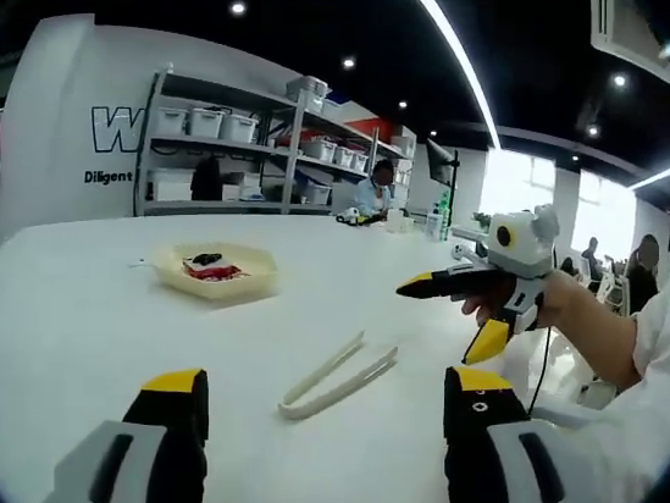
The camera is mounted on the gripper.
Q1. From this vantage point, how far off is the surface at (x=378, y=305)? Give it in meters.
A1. Roughly 0.392 meters

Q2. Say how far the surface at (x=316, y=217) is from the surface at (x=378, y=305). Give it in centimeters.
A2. Roughly 110.3 centimeters

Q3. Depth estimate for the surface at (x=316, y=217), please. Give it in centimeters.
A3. Roughly 144.6 centimeters

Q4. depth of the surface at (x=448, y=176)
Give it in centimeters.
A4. Roughly 205.6 centimeters

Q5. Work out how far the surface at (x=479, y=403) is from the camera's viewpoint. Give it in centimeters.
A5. Roughly 6.7 centimeters

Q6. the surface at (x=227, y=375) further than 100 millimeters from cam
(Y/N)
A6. Y

